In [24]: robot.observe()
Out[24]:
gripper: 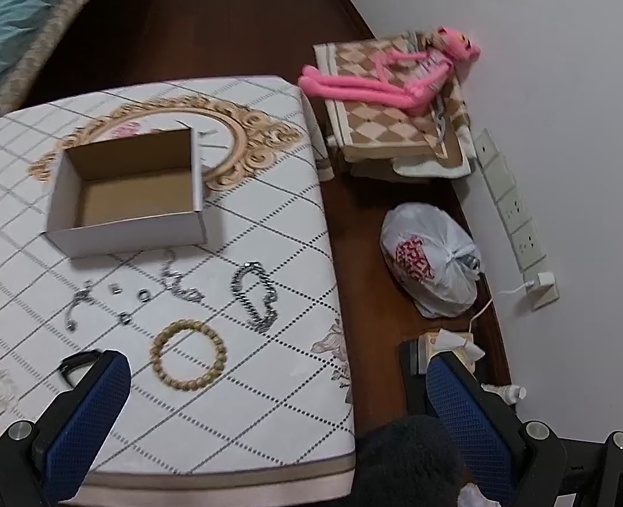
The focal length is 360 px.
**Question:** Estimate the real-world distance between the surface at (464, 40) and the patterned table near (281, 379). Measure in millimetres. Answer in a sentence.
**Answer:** The surface at (464, 40) and the patterned table near (281, 379) are 862 mm apart.

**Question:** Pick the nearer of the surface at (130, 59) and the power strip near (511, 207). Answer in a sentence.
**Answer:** Between the power strip near (511, 207) and the surface at (130, 59), the nearer to the camera turns out to be the power strip near (511, 207).

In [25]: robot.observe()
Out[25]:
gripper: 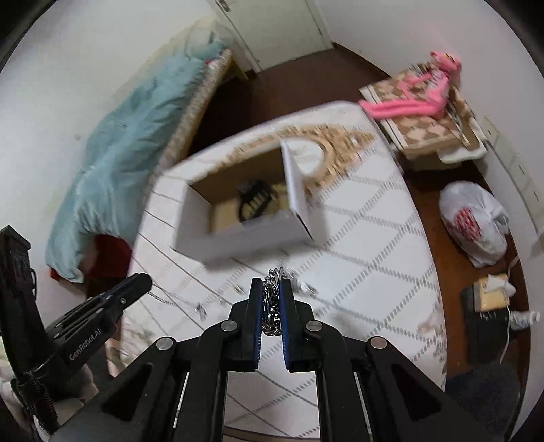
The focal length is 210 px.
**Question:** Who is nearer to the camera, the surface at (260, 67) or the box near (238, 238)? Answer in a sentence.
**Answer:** Out of the surface at (260, 67) and the box near (238, 238), closest to the camera is the box near (238, 238).

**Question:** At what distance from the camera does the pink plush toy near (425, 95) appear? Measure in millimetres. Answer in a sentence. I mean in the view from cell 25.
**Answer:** The z-distance from the camera to the pink plush toy near (425, 95) is 524 mm.

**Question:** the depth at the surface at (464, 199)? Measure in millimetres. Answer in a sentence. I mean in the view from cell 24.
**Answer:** The surface at (464, 199) is at a depth of 921 mm.

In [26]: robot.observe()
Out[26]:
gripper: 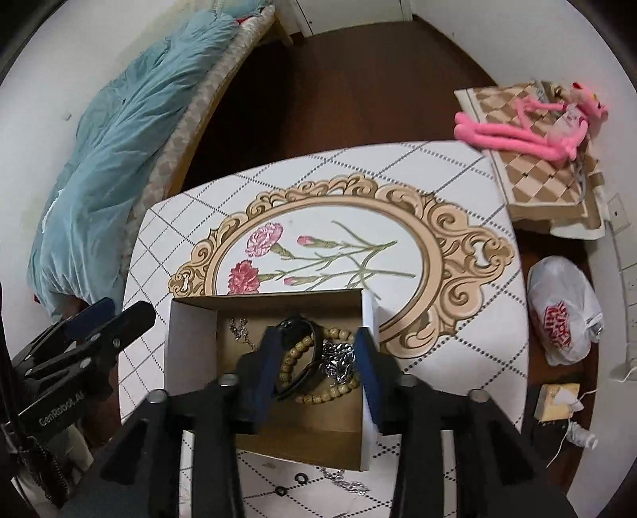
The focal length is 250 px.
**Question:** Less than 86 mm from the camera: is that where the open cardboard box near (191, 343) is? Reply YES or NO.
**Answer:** NO

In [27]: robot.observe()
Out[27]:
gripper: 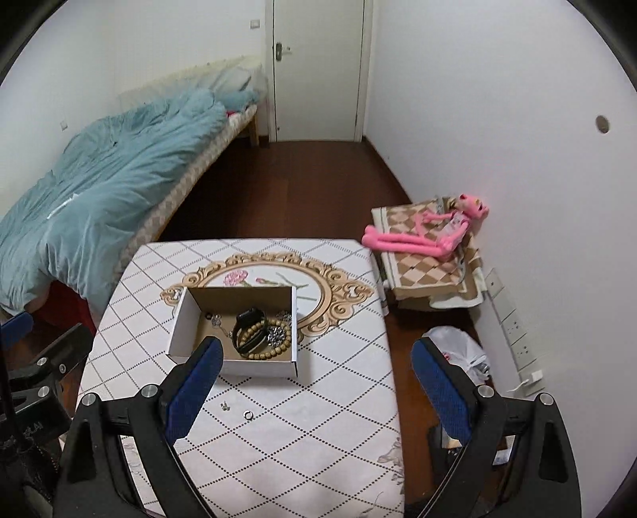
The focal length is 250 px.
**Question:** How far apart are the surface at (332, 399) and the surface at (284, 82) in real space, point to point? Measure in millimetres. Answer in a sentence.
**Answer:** Between the surface at (332, 399) and the surface at (284, 82), the distance is 2394 mm.

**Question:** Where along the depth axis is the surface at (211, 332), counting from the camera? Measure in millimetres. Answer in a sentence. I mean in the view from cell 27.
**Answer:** By my estimate, the surface at (211, 332) is 378 mm from the camera.

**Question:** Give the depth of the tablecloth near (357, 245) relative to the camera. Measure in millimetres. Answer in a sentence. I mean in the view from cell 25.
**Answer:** The z-distance from the camera to the tablecloth near (357, 245) is 236 mm.

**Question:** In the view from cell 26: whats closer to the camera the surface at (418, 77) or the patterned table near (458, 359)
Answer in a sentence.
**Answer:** Of the surface at (418, 77) and the patterned table near (458, 359), the one in front from the camera's view is the patterned table near (458, 359).

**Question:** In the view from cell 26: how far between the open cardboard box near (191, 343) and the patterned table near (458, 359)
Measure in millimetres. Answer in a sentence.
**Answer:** The open cardboard box near (191, 343) and the patterned table near (458, 359) sit about 248 mm from each other.

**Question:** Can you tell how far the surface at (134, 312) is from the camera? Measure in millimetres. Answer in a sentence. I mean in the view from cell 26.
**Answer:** The z-distance from the camera to the surface at (134, 312) is 119 mm.

